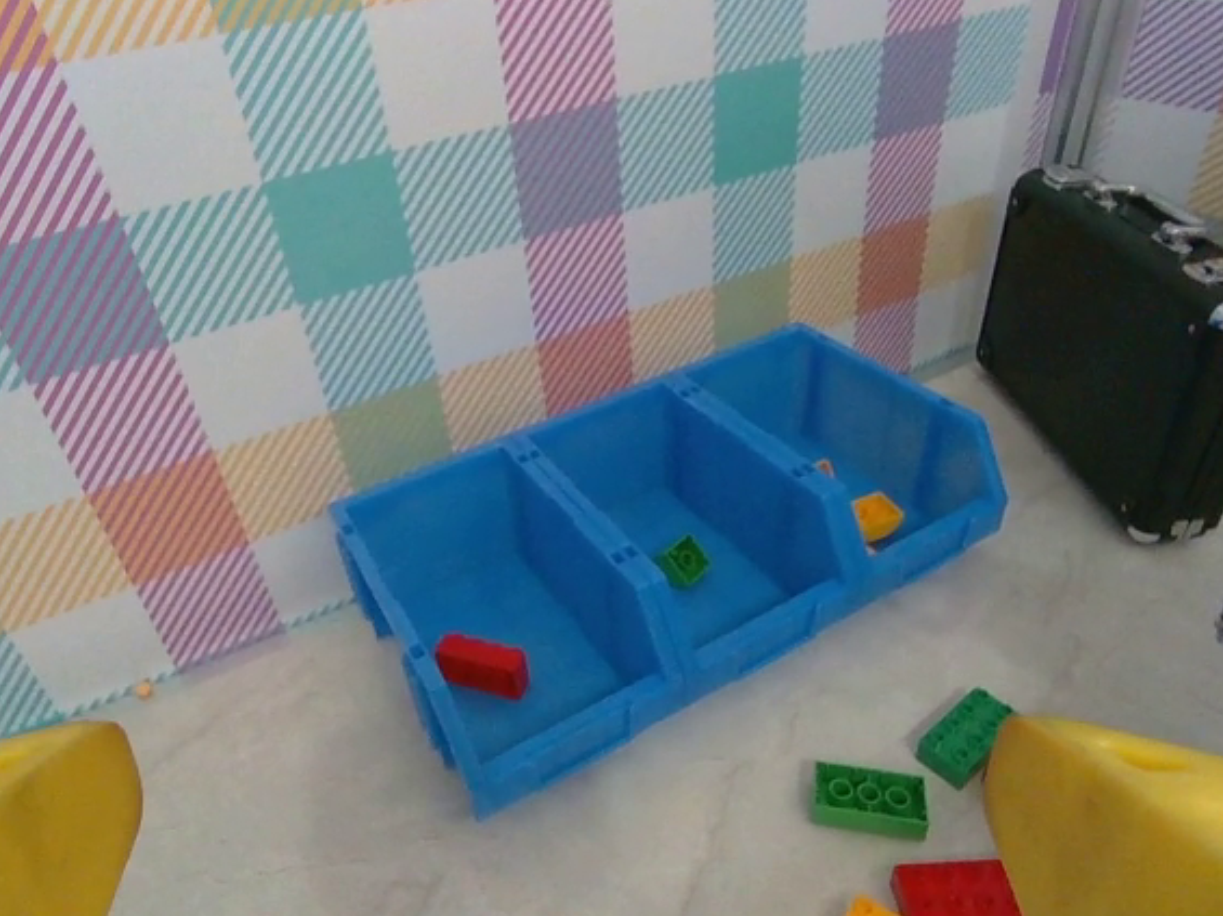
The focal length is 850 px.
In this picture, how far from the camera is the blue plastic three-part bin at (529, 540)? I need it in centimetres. Approximately 68.9 cm
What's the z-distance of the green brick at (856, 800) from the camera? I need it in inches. Approximately 19.9 in
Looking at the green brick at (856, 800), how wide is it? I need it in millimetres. Approximately 37 mm
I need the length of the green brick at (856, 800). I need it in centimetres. Approximately 6.4 cm
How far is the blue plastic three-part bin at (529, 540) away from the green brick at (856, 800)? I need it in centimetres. Approximately 30.4 cm
